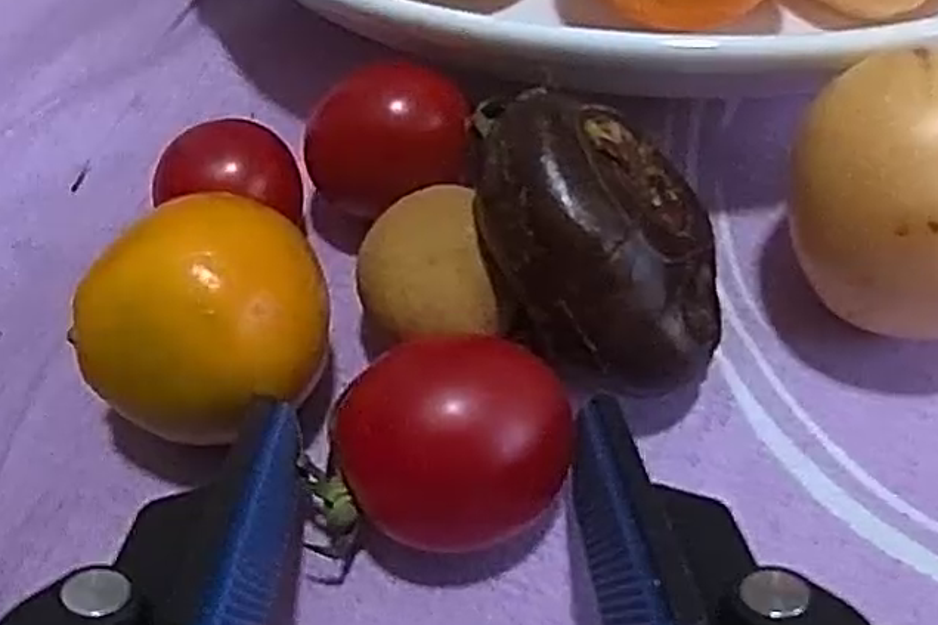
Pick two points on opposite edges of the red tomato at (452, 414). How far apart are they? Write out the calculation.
Physical size ~ 2.9 cm
Edge pixels: (452, 337), (452, 553)
Size in pixels = 553 - 337 = 216 px
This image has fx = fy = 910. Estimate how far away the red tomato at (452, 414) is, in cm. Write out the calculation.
Depth = focal length * physical size / size in pixels = 910 * 2.9 / 216 = 12.2 cm
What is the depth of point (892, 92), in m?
0.121
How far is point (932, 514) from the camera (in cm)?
12.0
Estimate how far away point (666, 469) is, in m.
0.132
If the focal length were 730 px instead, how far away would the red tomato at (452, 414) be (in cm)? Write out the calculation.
Depth = focal length * physical size / size in pixels = 730 * 2.9 / 216 = 9.8 cm
